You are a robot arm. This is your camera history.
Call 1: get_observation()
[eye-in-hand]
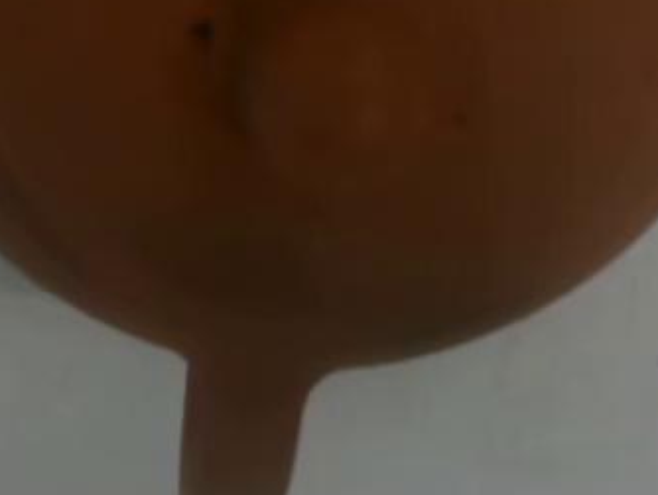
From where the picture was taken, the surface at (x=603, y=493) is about 20.8 cm away.
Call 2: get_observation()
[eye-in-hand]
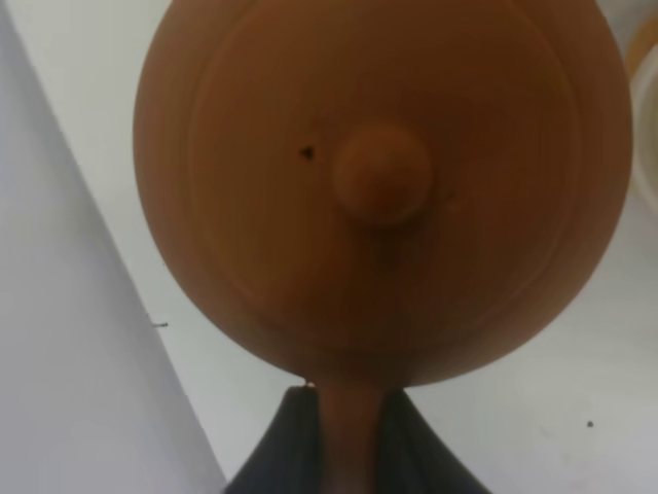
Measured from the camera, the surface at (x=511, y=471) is 25.6 cm away.
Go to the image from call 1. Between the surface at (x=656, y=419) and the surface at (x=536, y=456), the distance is 2.0 cm.
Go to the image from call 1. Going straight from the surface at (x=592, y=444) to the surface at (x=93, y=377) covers 8.3 cm.
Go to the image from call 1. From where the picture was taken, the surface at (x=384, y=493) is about 20.8 cm away.
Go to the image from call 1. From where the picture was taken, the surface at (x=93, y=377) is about 19.5 cm away.
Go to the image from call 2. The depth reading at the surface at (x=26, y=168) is 29.8 cm.
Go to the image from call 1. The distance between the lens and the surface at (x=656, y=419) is 19.9 cm.
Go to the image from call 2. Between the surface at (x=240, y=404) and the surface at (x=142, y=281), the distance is 8.1 cm.
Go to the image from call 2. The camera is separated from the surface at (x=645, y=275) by 19.1 cm.
